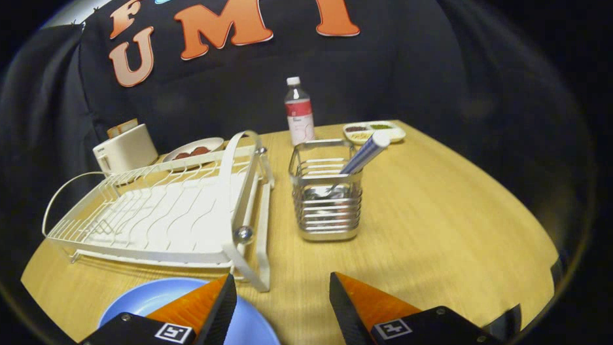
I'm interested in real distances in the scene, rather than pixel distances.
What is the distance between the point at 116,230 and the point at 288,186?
12.83 inches

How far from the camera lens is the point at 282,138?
0.60m

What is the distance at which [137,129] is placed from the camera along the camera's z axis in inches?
20.07

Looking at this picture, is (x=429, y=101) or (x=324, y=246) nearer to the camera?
(x=324, y=246)

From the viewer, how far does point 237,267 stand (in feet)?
0.46

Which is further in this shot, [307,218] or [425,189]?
[425,189]

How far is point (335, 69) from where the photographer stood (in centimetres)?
63.8

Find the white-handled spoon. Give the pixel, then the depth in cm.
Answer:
(361,157), 15.5 cm

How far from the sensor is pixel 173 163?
34.7cm

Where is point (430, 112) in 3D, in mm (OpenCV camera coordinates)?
(483, -273, 695)

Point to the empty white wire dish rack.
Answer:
(161, 215)

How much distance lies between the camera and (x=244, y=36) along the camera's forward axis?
56.3 cm

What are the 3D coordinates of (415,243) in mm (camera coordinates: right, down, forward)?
(129, 89, 211)

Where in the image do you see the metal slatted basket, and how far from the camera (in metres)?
[326,205], 0.210 metres

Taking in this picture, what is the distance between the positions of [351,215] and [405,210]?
0.11m

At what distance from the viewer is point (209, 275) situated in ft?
0.63

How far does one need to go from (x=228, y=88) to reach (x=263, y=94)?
0.13 metres

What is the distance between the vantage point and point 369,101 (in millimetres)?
696

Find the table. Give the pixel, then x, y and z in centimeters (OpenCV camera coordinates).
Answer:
(443,228), at (17.8, 7.5, 22.4)

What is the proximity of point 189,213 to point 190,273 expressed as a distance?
0.13 m

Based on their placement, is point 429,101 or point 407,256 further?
point 429,101
